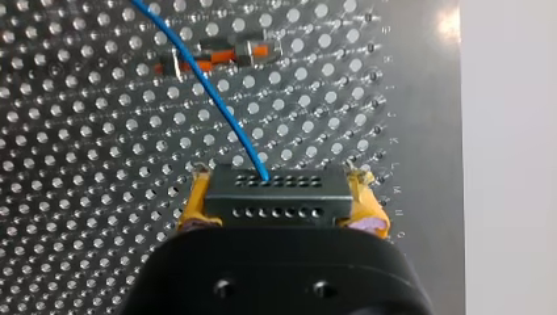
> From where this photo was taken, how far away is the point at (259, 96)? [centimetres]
About 31.0 cm.
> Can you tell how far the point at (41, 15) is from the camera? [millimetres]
I'd estimate 300 mm.
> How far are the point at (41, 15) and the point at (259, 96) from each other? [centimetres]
It comes to 17.5 cm.
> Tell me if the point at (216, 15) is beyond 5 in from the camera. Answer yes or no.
Yes.
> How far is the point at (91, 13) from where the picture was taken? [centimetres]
Maybe 29.6 cm.
